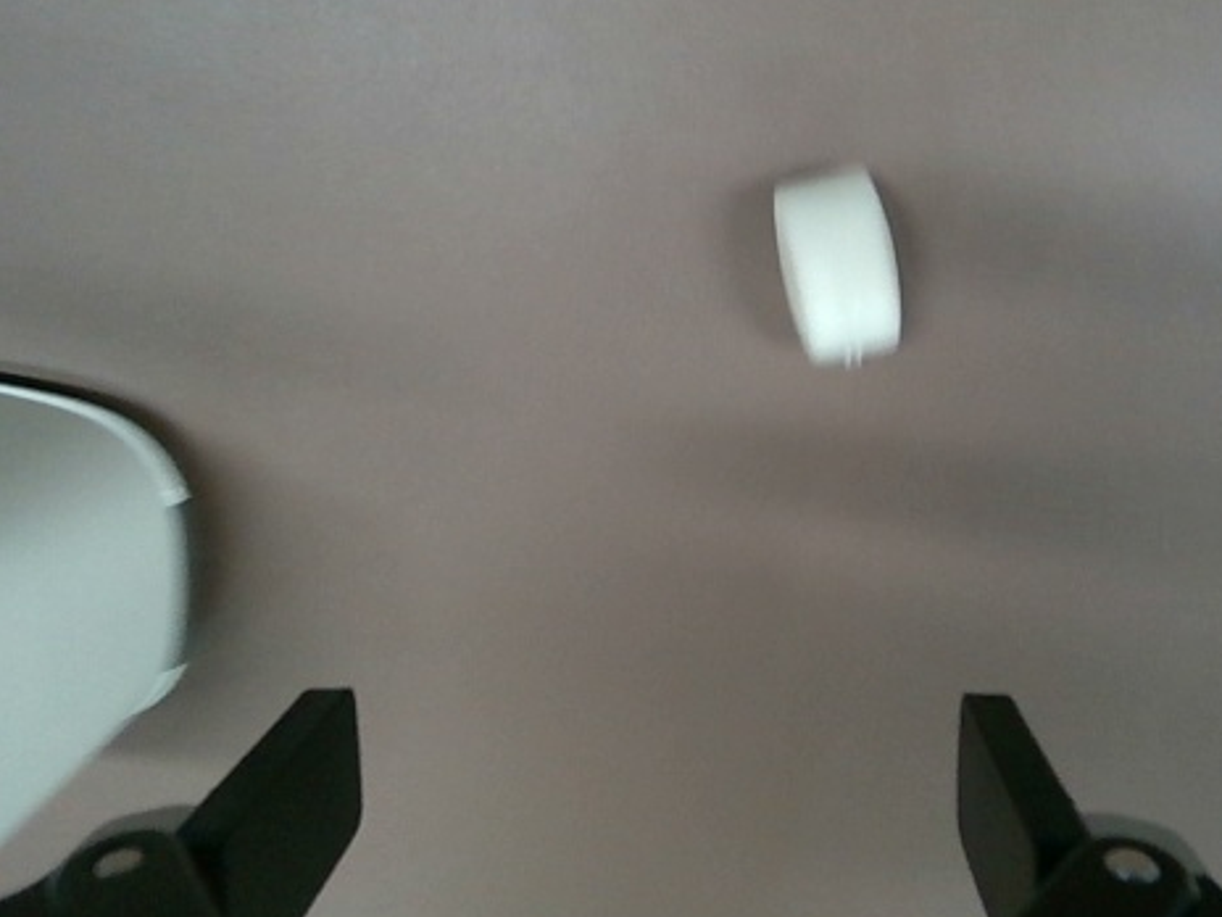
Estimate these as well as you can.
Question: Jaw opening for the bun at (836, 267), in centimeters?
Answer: 3.9 centimeters

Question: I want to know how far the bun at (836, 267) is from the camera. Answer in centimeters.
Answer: It's 34.2 centimeters away.

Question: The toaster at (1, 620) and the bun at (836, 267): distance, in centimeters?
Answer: I'd say 28.9 centimeters.

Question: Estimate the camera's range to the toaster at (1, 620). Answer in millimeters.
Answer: It's roughly 318 millimeters from the lens.

